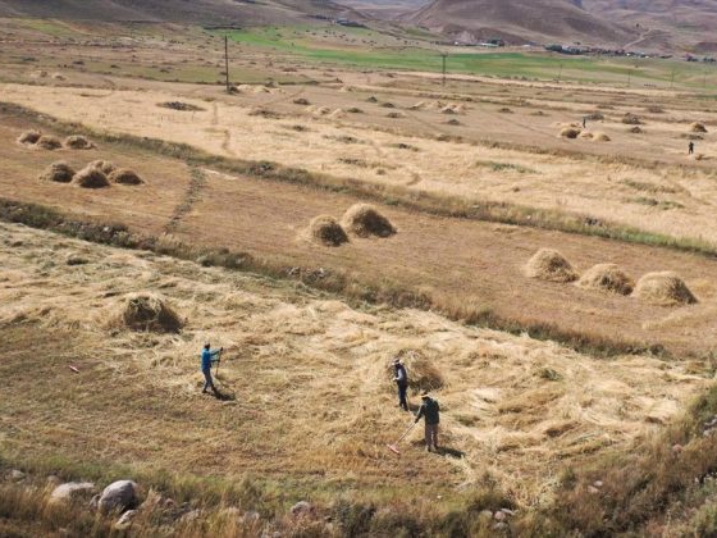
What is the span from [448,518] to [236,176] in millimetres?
36633

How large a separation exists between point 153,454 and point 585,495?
9.63 metres

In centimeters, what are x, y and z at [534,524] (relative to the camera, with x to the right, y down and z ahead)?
(345, 500, 1288)

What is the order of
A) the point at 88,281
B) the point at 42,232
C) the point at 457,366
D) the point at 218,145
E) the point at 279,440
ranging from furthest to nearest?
the point at 218,145 > the point at 42,232 > the point at 88,281 > the point at 457,366 > the point at 279,440

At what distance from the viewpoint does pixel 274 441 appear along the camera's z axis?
16.4 metres

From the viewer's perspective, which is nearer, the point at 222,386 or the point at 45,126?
the point at 222,386

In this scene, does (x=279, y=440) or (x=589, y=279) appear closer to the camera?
(x=279, y=440)

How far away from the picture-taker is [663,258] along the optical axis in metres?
32.3

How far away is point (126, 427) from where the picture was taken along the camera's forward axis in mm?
16739

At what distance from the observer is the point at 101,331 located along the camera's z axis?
71.4ft

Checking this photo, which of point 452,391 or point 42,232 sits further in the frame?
point 42,232

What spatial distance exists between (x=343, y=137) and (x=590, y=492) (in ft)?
169

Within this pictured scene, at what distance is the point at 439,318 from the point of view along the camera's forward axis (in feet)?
80.8

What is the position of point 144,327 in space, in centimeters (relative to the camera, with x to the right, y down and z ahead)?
(-686, 187, 2192)

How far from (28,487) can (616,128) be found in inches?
2997

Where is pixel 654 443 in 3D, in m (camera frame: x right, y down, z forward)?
(7.10, 4.19, 15.58)

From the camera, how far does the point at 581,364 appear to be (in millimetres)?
20885

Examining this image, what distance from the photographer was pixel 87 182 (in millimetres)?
40054

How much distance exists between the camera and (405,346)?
20.8 m

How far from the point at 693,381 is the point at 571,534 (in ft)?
30.7

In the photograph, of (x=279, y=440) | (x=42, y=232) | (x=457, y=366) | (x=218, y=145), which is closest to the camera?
(x=279, y=440)

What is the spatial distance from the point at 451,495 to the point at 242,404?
6.51 metres

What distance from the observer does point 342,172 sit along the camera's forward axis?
48106mm
